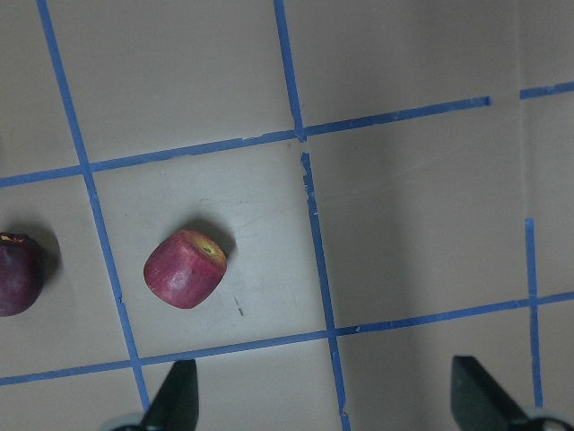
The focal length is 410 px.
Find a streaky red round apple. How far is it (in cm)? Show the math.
Position in the image: (184, 269)
Edge pixels: (161, 298), (209, 238)
Span in the image = sqrt((209 - 161)**2 + (298 - 238)**2) = 77 px
Physical span ~ 8.1 cm
Distance = focal length * physical span / span in the image = 410 * 8.1 / 77 = 43.1 cm
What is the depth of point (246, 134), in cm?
45.0
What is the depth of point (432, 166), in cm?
45.8
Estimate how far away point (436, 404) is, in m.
0.52
